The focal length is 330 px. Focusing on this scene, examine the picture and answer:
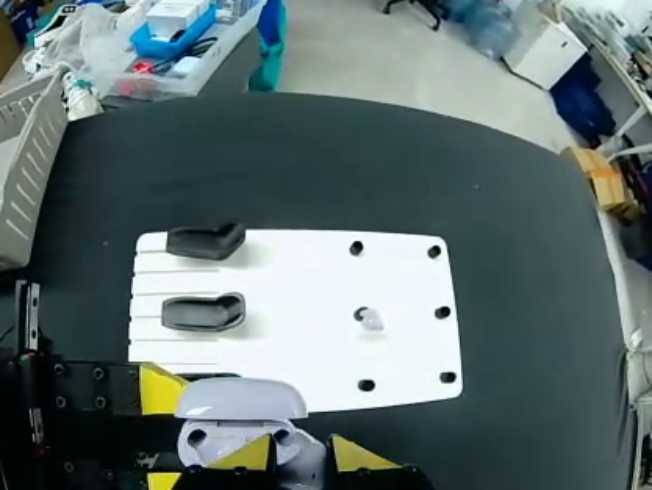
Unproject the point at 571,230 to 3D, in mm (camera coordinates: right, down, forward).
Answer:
(373, -43, 405)

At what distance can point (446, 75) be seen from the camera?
1.79 metres

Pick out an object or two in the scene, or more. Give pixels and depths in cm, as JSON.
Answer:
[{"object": "white board", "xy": [313, 351], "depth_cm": 26.1}]

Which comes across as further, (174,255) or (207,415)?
(174,255)

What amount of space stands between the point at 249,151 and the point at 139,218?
0.433 feet

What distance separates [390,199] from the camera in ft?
1.13

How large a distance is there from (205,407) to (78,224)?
28.9 centimetres

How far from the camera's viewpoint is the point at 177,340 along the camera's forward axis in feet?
0.80

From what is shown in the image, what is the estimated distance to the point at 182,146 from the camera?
0.33 meters

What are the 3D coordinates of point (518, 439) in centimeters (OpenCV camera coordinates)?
(21.7, 19.6, 26.9)

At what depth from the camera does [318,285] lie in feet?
0.93

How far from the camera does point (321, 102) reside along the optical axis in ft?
1.27

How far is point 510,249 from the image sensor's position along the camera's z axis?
356 mm

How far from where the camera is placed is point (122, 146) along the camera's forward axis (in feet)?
1.04

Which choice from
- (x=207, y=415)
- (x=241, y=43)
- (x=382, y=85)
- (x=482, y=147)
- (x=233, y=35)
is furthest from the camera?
(x=382, y=85)

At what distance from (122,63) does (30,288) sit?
70.1 cm

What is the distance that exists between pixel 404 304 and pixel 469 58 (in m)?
2.44

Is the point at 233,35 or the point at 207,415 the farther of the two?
the point at 233,35
